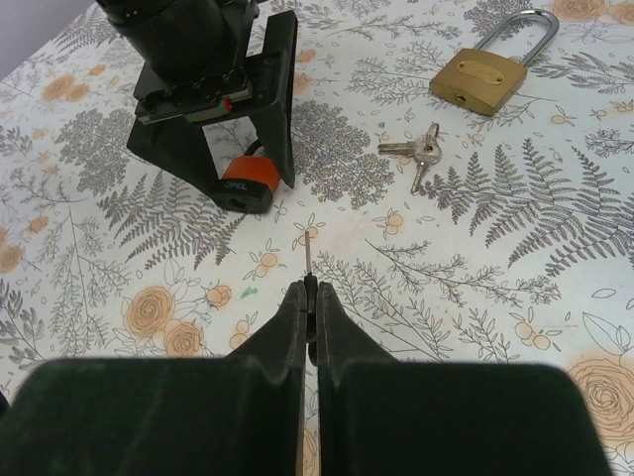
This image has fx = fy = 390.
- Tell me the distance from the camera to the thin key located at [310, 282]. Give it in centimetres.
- Roughly 14.5 centimeters.
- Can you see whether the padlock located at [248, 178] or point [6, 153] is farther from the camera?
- Point [6, 153].
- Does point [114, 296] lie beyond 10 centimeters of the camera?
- Yes.
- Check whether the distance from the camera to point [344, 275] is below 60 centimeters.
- Yes.
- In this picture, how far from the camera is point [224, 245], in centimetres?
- Roughly 30.0 centimeters.
